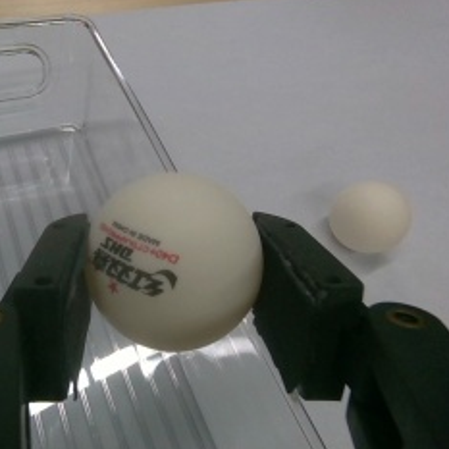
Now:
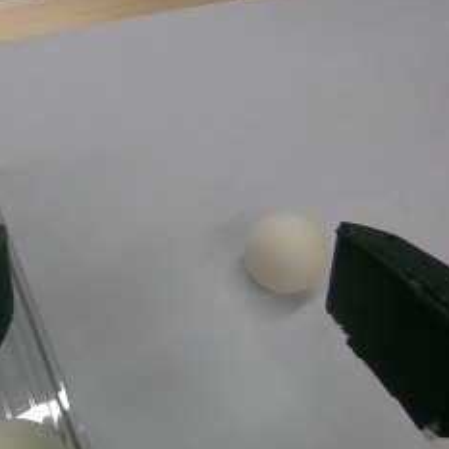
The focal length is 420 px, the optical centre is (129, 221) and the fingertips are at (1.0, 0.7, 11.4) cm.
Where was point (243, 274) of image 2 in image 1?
[327, 234]
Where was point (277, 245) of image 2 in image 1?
[365, 211]
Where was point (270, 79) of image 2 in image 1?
[345, 70]
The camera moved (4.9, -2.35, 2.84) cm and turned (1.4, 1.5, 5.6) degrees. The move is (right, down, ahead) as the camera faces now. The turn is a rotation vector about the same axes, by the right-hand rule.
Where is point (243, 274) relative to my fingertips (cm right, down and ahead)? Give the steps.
Match in image 1: (327, 234)
Lens distortion: small
With the camera's turn undone = (327, 234) rotated by (-1.4, -1.5, -5.6) degrees = (315, 225)
Parallax in x = 315 - 243 = 72 px
Pixels from centre = 315 - 129 = 186 px
Depth = (focal length * move right - pixels from centre * move ahead) / parallax = (420 * 4.9 - 186 * 2.84) / 72 = (2058 - 528.24) / 72 = 1529.76 / 72 = 21.2 cm
Right of the camera = (x - centre x) * depth / focal length = (243 - 129) * 21.2 / 420 = 5.8 cm
Down from the camera = (y - centre y) * depth / focal length = (274 - 221) * 21.2 / 420 = 2.7 cm
From the fingertips = (right, down, depth) - fingertips = (5.8, 2.7, 21.2) - (1.0, 0.7, 11.4) = (4.8, 2.0, 9.8) cm
Between the fingers? no
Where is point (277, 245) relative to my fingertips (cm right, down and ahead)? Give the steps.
Match in image 1: (365, 211)
Lens distortion: small
With the camera's turn undone = (365, 211) rotated by (-1.4, -1.5, -5.6) degrees = (349, 199)
Parallax in x = 349 - 277 = 72 px
Pixels from centre = 349 - 129 = 220 px
Depth = (focal length * move right - pixels from centre * move ahead) / parallax = (420 * 4.9 - 220 * 2.84) / 72 = (2058 - 624.8) / 72 = 1433.2 / 72 = 19.9 cm
Right of the camera = (x - centre x) * depth / focal length = (277 - 129) * 19.9 / 420 = 7.0 cm
Down from the camera = (y - centre y) * depth / focal length = (245 - 221) * 19.9 / 420 = 1.1 cm
From the fingertips = (right, down, depth) - fingertips = (7.0, 1.1, 19.9) - (1.0, 0.7, 11.4) = (6.0, 0.4, 8.5) cm
Between the fingers? no
